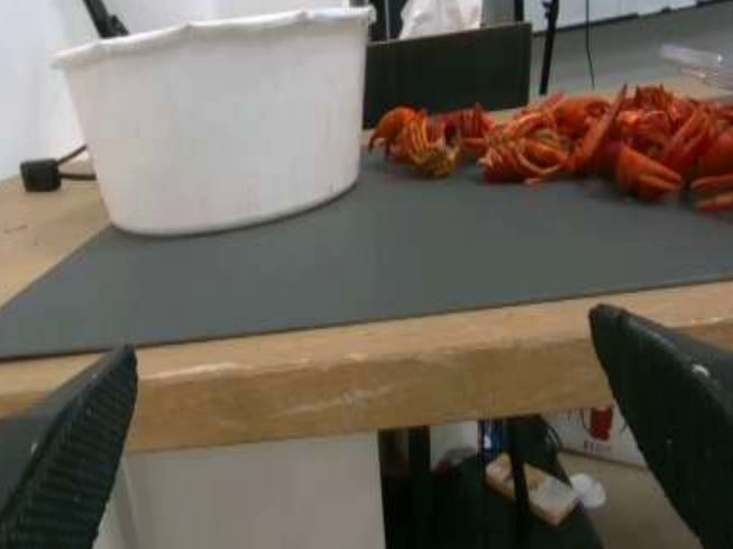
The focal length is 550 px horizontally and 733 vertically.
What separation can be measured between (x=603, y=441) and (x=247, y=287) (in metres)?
1.45

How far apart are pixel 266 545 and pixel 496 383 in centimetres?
89.4

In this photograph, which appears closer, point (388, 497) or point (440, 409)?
point (440, 409)

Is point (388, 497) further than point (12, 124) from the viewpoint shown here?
Yes

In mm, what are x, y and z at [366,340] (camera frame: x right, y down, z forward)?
(0, 19, 204)

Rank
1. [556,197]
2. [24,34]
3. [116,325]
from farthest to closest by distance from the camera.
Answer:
1. [24,34]
2. [556,197]
3. [116,325]

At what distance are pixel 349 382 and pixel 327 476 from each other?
803mm

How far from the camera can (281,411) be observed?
19.6 centimetres

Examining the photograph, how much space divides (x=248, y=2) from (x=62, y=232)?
17.72 inches

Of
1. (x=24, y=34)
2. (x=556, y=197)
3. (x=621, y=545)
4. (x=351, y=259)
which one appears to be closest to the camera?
(x=351, y=259)

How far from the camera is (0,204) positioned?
1.790 ft

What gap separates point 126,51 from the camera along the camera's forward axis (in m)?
0.30

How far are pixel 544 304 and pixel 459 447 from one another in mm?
1273

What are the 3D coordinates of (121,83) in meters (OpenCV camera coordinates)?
(-0.142, -0.083, 0.305)

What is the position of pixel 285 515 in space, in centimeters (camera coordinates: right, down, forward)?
(-14.8, 33.0, 97.4)

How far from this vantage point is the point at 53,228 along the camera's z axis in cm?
42.4

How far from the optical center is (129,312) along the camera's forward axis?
0.25 meters

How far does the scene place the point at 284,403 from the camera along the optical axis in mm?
196

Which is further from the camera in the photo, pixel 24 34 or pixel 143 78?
pixel 24 34

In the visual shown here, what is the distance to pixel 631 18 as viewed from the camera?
2541mm

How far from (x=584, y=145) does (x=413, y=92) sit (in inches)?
15.02

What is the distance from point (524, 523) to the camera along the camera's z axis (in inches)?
46.61

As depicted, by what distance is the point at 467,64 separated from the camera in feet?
2.31
